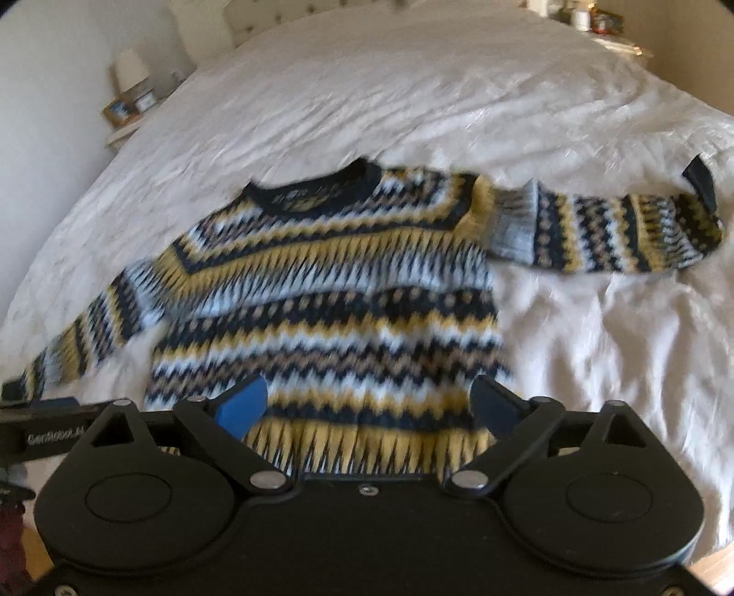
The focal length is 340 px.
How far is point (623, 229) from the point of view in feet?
1.07

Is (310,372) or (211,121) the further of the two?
(211,121)

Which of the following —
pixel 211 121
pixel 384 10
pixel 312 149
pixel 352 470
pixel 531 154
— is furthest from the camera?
pixel 384 10

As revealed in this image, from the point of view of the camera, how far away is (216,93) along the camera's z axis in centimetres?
92.7

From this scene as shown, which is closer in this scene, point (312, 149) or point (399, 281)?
point (399, 281)

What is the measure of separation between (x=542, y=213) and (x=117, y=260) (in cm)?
65.7

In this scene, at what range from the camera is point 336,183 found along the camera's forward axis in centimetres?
47.4

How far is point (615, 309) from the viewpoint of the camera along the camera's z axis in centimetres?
29.3

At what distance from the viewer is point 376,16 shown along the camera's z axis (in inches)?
40.79

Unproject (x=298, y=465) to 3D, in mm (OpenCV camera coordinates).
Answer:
(-59, 132, 253)

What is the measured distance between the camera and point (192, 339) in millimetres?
350

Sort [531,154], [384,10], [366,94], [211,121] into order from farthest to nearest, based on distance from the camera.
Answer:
1. [384,10]
2. [211,121]
3. [366,94]
4. [531,154]

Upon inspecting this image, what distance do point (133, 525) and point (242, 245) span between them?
424 millimetres

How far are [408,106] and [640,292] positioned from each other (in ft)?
1.71

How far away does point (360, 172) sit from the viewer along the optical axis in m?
0.46

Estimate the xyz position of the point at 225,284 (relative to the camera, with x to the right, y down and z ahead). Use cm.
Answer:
(-17.6, -2.2, 38.5)

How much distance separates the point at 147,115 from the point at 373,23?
1.20 m

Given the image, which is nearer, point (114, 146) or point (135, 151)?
point (135, 151)

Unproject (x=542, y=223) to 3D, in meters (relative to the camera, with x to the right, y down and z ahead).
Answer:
(0.194, -0.090, 0.347)

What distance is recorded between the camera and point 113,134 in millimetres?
1314

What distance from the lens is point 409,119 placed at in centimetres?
54.7

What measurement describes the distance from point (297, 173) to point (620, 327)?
0.49 metres

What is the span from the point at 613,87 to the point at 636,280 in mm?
641
